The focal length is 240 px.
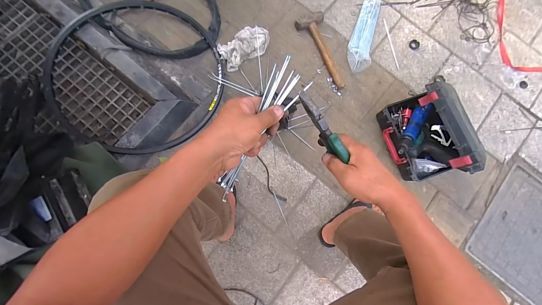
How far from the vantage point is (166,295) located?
0.330m

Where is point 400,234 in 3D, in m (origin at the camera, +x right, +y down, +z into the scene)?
(0.189, 0.120, 0.347)

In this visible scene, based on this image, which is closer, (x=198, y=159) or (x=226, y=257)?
(x=198, y=159)

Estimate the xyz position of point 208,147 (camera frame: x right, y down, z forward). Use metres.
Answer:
(-0.081, -0.007, 0.308)

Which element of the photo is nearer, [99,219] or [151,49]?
[99,219]

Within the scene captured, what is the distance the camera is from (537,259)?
2.828ft

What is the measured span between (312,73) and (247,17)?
33.6cm

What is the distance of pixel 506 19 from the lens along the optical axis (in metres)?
0.961

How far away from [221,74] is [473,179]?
1008 millimetres

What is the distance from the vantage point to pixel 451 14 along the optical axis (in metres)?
0.952

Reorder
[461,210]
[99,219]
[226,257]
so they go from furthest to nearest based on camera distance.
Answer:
[461,210], [226,257], [99,219]

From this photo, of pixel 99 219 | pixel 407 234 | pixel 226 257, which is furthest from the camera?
pixel 226 257

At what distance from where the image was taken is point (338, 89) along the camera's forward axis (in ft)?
2.926

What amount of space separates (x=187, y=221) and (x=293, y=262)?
52.8cm

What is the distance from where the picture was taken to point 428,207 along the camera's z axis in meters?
0.862

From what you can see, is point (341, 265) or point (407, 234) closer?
point (407, 234)

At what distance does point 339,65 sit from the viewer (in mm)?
909

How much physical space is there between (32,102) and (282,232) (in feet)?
3.149

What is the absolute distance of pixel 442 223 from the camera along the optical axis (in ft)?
2.805

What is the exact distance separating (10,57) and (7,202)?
0.752 m

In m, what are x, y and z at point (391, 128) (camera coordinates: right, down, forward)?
(0.411, -0.083, 0.807)

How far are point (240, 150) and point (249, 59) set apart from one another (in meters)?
0.675

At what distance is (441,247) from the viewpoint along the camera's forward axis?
1.041ft
